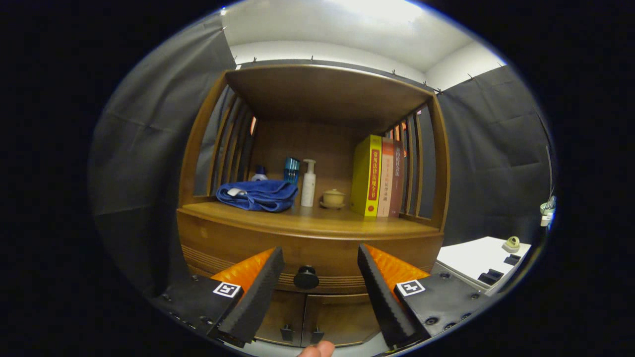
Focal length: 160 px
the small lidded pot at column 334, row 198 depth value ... 53.8cm
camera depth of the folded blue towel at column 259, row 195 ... 35.2cm
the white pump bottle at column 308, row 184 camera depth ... 57.4cm
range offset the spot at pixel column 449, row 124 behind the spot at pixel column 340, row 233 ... 85.8cm
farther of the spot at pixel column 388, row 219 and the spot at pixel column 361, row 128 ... The spot at pixel column 361, row 128
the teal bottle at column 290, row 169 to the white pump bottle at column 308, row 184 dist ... 8.5cm
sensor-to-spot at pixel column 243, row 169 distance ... 55.7cm
